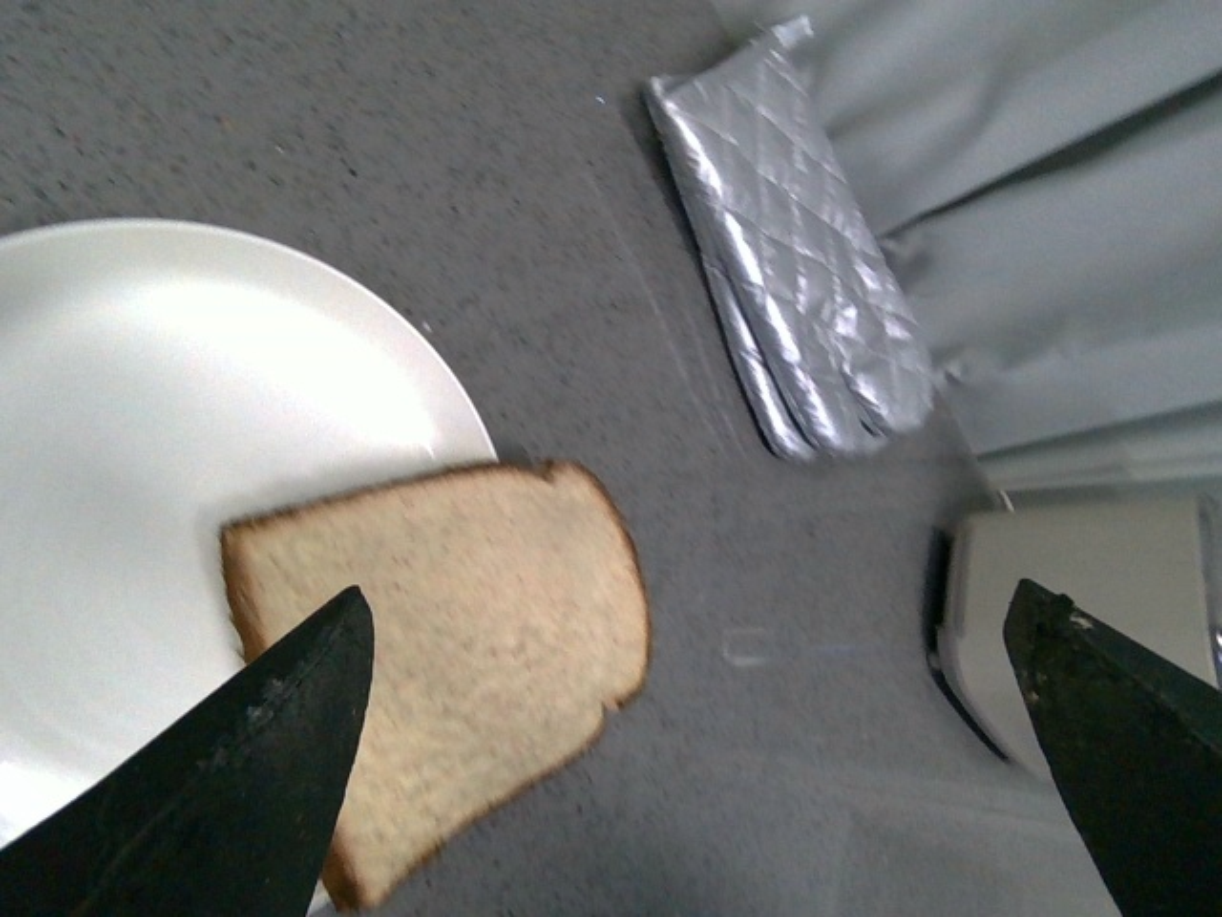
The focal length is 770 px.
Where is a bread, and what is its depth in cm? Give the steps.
Pixel: (499, 574)
Endpoints: (398, 483), (507, 797)
Apparent span = √((507 - 398)² + (797 - 483)²) = 332 px
True span ≈ 10.3 cm
Depth = focal length · true span / apparent span = 770 · 10.3 / 332 = 23.9 cm
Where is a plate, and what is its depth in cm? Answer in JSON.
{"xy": [201, 377], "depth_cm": 21.5}
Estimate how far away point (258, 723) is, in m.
0.07
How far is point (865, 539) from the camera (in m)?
0.52
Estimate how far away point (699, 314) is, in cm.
40.7
